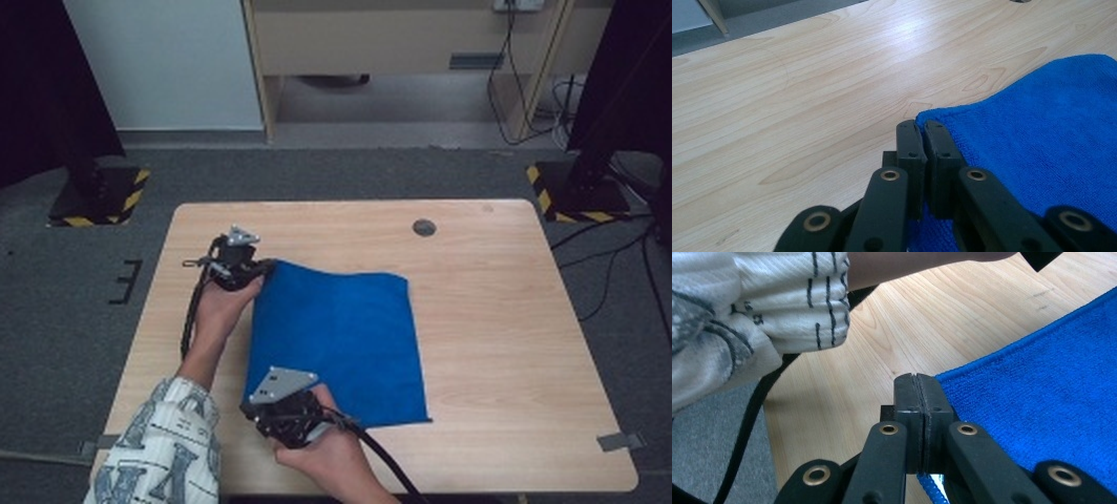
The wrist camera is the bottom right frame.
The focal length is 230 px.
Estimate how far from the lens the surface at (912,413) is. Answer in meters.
0.080 meters.
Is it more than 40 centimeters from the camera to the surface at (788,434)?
Nope.
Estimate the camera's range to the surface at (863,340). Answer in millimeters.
242 millimeters.
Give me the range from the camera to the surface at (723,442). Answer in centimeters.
87.3 centimeters.
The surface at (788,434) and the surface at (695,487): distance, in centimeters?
90.6 centimeters.
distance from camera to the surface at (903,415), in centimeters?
7.9 centimeters.
